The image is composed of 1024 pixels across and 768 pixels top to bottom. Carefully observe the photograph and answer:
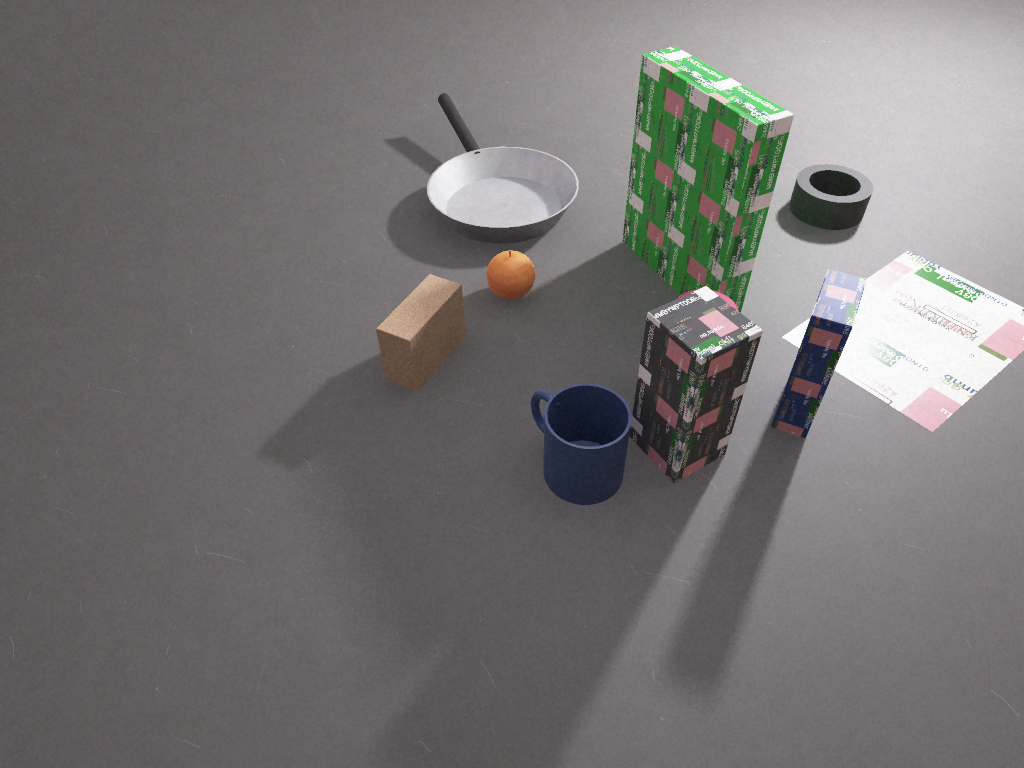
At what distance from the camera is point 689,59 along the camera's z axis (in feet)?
2.913

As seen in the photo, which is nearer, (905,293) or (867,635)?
(867,635)

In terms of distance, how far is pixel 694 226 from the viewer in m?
0.929

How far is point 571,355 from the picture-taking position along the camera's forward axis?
0.936 m

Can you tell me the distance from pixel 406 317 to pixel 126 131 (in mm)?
908

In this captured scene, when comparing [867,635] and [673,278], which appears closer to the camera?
[867,635]

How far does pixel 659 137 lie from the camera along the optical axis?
3.050ft

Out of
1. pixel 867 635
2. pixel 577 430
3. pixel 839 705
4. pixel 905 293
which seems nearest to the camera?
pixel 839 705

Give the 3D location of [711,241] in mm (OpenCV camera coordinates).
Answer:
(250, -179, 908)

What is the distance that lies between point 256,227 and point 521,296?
0.466 meters

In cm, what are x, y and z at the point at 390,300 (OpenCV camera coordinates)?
(-17.1, -11.8, 102.1)

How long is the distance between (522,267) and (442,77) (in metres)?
0.756

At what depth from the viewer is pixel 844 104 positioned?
1.402 meters

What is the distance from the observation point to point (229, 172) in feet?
4.184

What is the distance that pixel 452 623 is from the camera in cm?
68.6

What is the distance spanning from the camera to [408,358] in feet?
2.812

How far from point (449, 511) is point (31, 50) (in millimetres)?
1657

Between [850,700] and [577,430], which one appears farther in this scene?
[577,430]

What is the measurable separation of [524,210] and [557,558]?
0.628 meters

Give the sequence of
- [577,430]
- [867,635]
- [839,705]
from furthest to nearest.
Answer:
[577,430] → [867,635] → [839,705]

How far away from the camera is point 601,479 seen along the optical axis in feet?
2.449

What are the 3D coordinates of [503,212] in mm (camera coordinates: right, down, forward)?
(-14, -275, 1161)

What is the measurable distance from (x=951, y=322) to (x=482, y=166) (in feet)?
2.445
